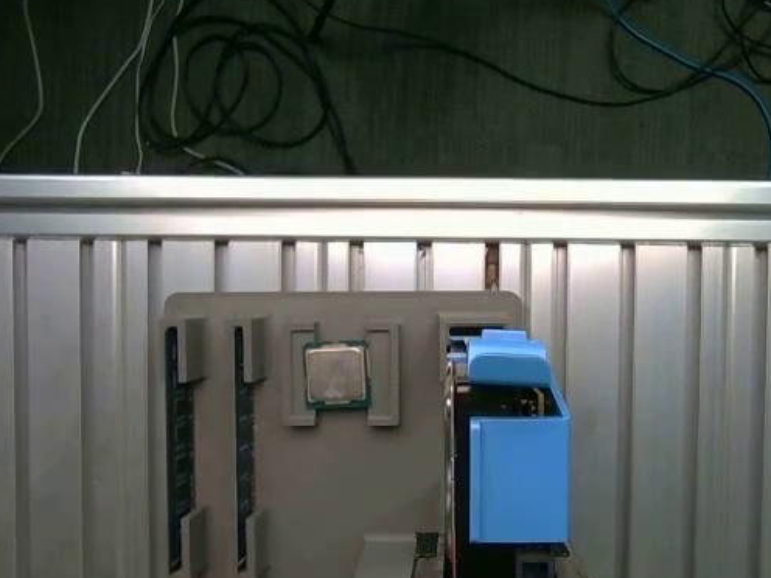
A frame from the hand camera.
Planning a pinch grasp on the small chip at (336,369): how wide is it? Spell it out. Thirty-four millimetres.
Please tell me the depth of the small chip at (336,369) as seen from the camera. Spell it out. Three hundred forty-three millimetres.
